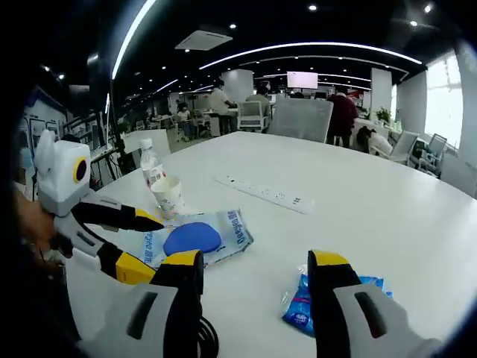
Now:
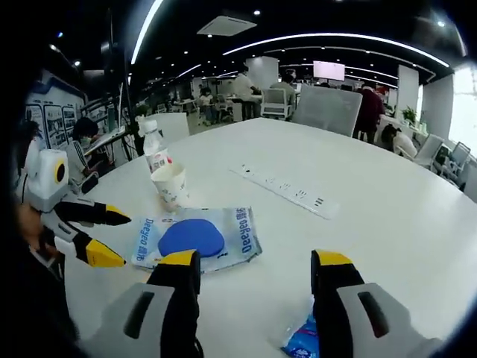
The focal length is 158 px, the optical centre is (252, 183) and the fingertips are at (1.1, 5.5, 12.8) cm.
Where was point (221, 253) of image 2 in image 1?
[220, 247]
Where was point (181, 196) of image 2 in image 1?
[178, 204]
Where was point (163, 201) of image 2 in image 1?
[162, 209]
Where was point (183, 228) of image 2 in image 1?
[183, 231]
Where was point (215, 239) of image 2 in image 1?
[212, 237]
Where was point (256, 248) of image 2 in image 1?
[248, 239]
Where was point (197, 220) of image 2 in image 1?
[195, 223]
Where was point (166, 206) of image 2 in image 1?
[165, 215]
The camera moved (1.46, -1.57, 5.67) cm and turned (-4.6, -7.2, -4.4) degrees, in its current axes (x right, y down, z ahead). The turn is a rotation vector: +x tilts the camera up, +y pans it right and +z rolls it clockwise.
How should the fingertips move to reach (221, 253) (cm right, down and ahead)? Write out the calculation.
Match in image 1: (220, 247)
Lens distortion: small
With the camera's turn undone = (220, 247) rotated by (4.6, 7.2, 4.4) degrees = (237, 230)
Parallax in y = 230 - 253 = -23 px
Pixels from centre = 230 - 183 = 47 px
Depth = (focal length × move down - pixels from centre × move ahead) / parallax = (158 × (-1.57) - 47 × 5.67) / (-23) = (-248.06 - 266.49) / (-23) = -514.55 / (-23) = 22.4 cm
Right of the camera ≈ -4.7 cm
Down from the camera ≈ 10.8 cm
Offset = (right, down, depth) - fingertips = (-4.7, 10.8, 22.4) - (1.1, 5.5, 12.8) = (-5.8, 5.3, 9.6) cm
Between the fingers? no
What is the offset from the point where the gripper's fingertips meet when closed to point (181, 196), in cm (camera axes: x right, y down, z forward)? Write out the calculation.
Match in image 1: (178, 204)
Lens distortion: too large to triangulate
Depth by eye ≈ 28.6 cm
Right of the camera ≈ -13.9 cm
Down from the camera ≈ 2.6 cm
Offset = (right, down, depth) - fingertips = (-13.9, 2.6, 28.6) - (1.1, 5.5, 12.8) = (-15.0, -2.9, 15.8) cm
Between the fingers? no
